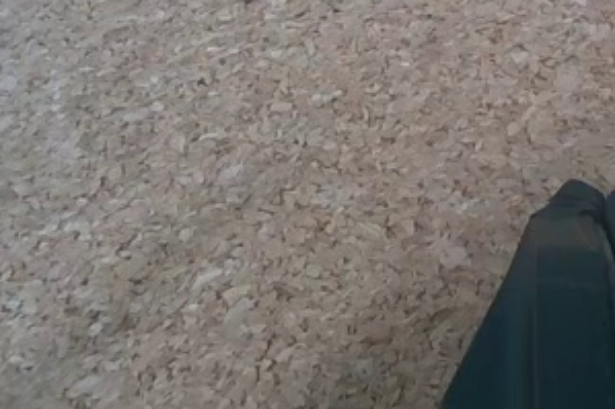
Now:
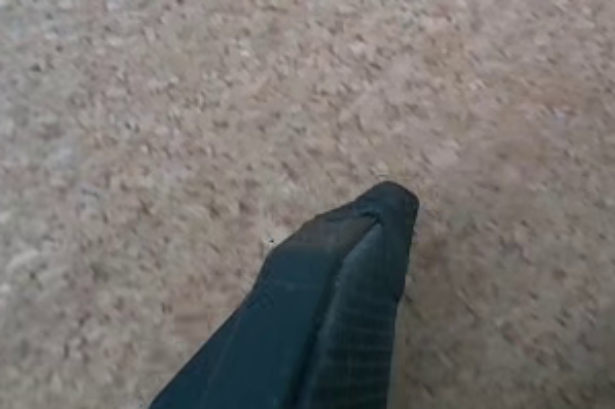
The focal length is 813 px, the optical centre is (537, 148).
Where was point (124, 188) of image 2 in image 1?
[298, 205]
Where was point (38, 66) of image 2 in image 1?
[203, 80]
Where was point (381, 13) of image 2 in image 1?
[541, 20]
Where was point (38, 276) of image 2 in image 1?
[223, 295]
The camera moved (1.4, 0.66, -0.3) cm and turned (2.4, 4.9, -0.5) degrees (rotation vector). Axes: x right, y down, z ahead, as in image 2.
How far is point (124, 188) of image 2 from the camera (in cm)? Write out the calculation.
In image 1: (298, 205)
Lens distortion: small
Without the rotation = (298, 205) rotated by (-2.4, -4.9, 0.5) degrees = (219, 239)
Disparity in x = 219 - 124 = 95 px
Pixels from centre = 219 - 537 = -318 px
Depth = (focal length × move right - pixels from centre × move ahead) / disparity = (813 × 1.4 - (-318) × (-0.3)) / 95 = (1138.2 - 95.4) / 95 = 1042.8 / 95 = 11.0 cm
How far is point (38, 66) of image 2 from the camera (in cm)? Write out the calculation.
In image 1: (203, 80)
Lens distortion: too large to triangulate
Depth by eye ≈ 11.8 cm
